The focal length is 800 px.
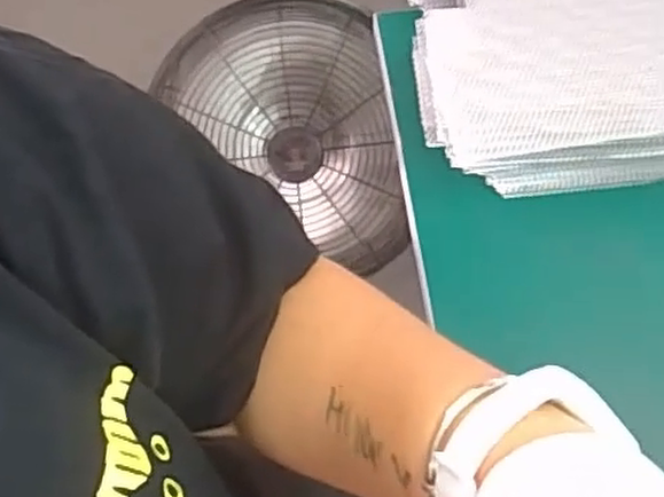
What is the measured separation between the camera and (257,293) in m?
0.341

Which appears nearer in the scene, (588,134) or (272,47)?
(588,134)

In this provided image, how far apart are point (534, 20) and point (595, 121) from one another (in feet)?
0.297

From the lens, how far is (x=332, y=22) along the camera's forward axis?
1131 millimetres

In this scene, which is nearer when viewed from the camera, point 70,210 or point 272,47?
point 70,210

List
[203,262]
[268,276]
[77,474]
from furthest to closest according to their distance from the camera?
[268,276]
[203,262]
[77,474]

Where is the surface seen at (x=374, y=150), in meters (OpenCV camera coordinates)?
(0.062, -0.146, 1.169)

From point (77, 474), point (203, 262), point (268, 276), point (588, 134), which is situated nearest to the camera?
point (77, 474)

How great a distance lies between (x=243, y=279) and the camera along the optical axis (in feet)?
1.108

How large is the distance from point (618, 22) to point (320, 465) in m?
0.373

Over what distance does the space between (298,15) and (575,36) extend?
0.637 meters

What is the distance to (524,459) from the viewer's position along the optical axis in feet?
0.835

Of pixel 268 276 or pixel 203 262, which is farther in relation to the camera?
pixel 268 276

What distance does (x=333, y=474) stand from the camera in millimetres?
361

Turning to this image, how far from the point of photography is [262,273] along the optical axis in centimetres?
34.8

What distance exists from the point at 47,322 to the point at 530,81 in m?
0.378

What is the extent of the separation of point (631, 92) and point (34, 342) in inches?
16.55

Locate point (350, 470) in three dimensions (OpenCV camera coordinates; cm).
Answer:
(0.7, 9.0, 34.4)

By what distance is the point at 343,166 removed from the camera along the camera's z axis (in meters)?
1.157

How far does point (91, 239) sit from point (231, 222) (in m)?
0.083

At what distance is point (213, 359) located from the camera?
1.090 feet

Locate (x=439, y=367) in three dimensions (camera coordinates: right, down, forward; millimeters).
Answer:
(42, 46, 325)

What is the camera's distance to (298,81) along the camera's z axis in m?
1.135
